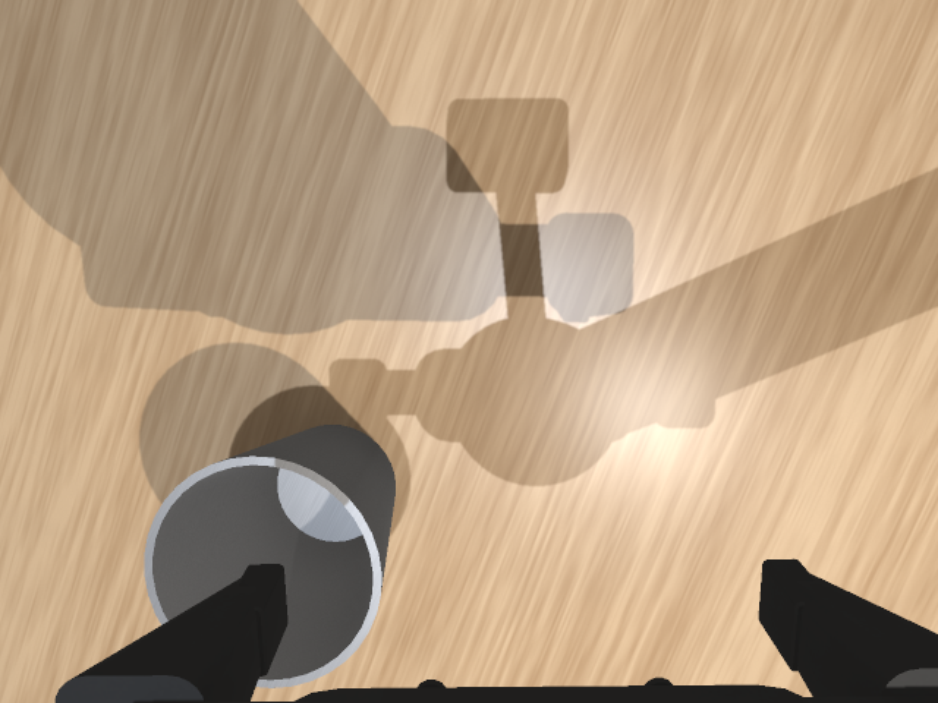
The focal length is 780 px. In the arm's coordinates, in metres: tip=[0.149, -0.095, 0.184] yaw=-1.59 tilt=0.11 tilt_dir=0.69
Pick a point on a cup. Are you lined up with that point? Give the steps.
Cup: at (285, 532)
Going straight down, the gripper lands at: (526, 413)
Offset right in the image ≈ -0.110 m
Offset up in the image ≈ -0.054 m
Image right, in the arm's axes = (cos(yaw), sin(yaw)) = (cos(-1.59), sin(-1.59)) = (-0.019, -1.000)
Image up, in the arm's axes = (-sin(yaw), cos(yaw)) = (1.000, -0.019)
Move = offset right × image right + offset up × image up = -0.110 × (-0.019, -1.000) + (-0.054) × (1.000, -0.019) = (-0.052, 0.111) m
Target = tip + move = (0.149, -0.095) + (-0.052, 0.111) = (0.097, 0.016) m
Distance to move = √((-0.052)² + 0.111²) = 0.123 m
Lined up (within 0.02 m)? 0.123 ≥ 0.02, so no
